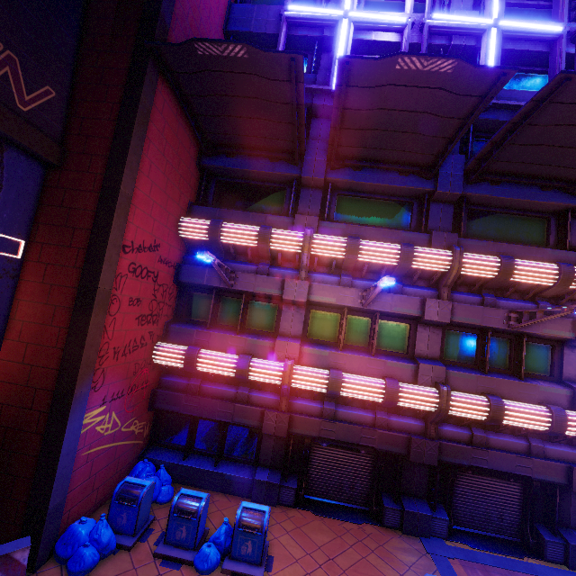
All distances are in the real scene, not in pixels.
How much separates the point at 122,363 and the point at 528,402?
1304cm

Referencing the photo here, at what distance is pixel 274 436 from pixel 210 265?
268 inches

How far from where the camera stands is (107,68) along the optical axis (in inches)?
308

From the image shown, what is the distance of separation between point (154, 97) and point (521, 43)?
13.7 metres

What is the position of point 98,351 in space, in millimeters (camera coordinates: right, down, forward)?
(-4746, 1590, 7215)

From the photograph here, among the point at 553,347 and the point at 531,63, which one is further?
the point at 531,63

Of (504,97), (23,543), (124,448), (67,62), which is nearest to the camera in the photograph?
(23,543)

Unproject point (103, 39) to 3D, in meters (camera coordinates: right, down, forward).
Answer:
(-5.10, -6.87, 7.95)

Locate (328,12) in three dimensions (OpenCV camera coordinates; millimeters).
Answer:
(1559, -10738, 11211)

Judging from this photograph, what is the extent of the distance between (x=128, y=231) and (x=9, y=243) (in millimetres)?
2560

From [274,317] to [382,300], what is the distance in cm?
408

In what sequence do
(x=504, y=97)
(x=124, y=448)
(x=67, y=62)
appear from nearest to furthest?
(x=67, y=62) < (x=124, y=448) < (x=504, y=97)

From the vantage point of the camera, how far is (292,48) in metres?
12.3

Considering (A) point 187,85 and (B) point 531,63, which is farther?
(B) point 531,63

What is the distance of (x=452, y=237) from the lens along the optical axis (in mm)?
10273

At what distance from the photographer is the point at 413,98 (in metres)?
7.83

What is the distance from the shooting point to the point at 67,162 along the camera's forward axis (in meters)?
7.57

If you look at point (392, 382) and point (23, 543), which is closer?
point (23, 543)

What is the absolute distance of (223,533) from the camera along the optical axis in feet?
24.1

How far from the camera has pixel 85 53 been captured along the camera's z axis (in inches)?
312

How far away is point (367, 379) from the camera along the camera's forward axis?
31.5ft

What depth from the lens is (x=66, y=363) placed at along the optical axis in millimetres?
6727

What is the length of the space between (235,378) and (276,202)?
7119 millimetres
